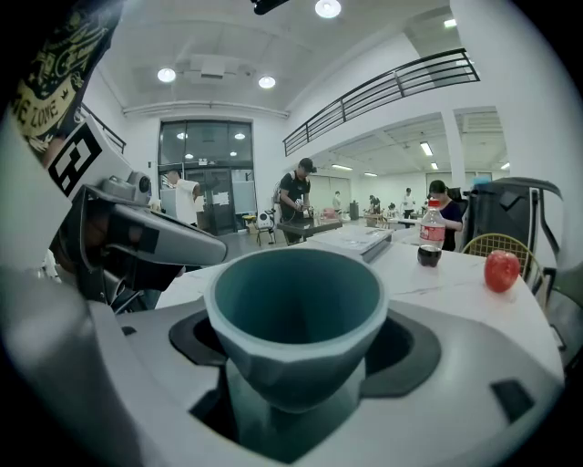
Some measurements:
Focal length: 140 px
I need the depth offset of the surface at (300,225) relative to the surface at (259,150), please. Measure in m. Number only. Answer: -3.39
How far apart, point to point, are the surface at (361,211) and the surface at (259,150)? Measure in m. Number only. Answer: 5.17
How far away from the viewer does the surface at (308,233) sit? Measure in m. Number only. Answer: 1.36
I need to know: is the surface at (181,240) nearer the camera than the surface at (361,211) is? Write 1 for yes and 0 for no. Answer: 1
